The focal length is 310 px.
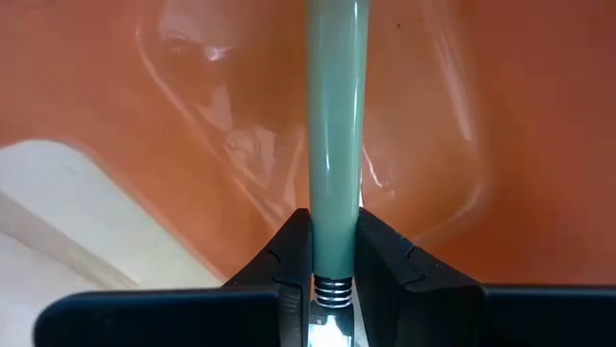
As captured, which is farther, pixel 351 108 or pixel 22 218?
pixel 22 218

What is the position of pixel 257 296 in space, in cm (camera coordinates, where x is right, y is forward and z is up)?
(-0.5, 3.5, -1.4)

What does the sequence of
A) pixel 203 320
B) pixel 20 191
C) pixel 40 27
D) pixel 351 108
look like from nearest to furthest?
pixel 203 320, pixel 351 108, pixel 40 27, pixel 20 191

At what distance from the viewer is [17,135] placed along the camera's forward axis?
13.0cm

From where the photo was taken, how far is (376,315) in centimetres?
7.6

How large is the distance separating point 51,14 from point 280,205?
121 mm

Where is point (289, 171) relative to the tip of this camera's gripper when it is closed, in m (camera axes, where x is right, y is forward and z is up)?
(-0.019, 0.047, 0.019)

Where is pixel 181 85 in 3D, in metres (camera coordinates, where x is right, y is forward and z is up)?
(-0.052, 0.130, 0.036)

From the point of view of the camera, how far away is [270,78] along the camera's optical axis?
0.441 feet

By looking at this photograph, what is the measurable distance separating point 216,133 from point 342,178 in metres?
0.078

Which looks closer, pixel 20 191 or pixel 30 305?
pixel 20 191

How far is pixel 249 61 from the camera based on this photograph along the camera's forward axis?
13.0cm

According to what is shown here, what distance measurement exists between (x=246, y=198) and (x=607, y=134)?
5.61 inches

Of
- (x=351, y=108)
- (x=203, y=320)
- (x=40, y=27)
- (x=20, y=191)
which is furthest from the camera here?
(x=20, y=191)

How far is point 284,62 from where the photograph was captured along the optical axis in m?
0.132

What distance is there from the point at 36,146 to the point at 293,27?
0.395 ft

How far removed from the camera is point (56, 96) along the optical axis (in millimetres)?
125

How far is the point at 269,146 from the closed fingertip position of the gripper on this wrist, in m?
0.057

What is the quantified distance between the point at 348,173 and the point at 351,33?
0.115ft

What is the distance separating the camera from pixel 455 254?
0.171 meters

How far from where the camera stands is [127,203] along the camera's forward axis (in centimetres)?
15.2

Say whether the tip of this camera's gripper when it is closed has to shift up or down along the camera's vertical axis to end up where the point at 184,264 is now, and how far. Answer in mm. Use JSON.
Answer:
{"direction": "down", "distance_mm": 33}

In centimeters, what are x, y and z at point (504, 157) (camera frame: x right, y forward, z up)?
(9.5, 14.8, 0.7)

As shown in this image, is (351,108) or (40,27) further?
(40,27)

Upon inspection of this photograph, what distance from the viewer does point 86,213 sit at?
15.1cm

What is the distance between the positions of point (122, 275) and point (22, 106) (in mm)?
96

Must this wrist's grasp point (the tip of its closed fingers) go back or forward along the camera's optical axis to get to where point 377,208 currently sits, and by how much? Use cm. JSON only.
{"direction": "forward", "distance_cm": 6.4}
